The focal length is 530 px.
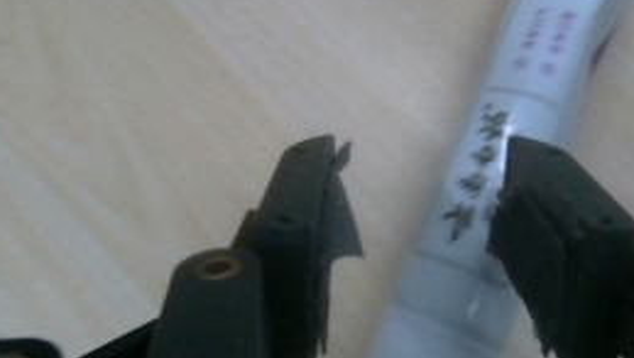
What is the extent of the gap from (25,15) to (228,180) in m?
0.093

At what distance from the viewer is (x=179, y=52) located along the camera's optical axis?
17.4 centimetres

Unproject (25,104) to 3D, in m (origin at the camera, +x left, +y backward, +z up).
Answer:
(0.091, -0.175, 0.024)

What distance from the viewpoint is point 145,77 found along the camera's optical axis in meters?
0.173

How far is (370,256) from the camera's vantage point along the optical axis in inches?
5.88

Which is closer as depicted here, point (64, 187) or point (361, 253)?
point (361, 253)

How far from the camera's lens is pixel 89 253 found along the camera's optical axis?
0.523 feet

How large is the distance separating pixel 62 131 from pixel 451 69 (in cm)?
12.2

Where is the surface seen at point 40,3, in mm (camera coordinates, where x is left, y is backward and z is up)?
(93, -185, 59)

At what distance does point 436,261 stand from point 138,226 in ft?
0.282

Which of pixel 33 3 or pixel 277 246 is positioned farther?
pixel 33 3

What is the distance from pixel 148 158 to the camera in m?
0.165

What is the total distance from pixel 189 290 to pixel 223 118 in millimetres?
105

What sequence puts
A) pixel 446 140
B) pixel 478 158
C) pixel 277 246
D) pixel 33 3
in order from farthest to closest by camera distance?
pixel 33 3
pixel 446 140
pixel 478 158
pixel 277 246

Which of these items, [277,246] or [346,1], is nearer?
[277,246]

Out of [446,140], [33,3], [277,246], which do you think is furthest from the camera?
[33,3]

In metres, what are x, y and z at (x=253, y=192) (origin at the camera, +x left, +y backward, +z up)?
(0.018, -0.158, -0.004)

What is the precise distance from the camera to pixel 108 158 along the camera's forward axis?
167 mm

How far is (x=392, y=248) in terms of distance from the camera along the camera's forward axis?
0.489 feet

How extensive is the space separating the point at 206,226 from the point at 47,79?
0.073 metres

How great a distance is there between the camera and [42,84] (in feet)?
0.579

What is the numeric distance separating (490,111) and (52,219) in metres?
0.129

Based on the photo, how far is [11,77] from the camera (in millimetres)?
179
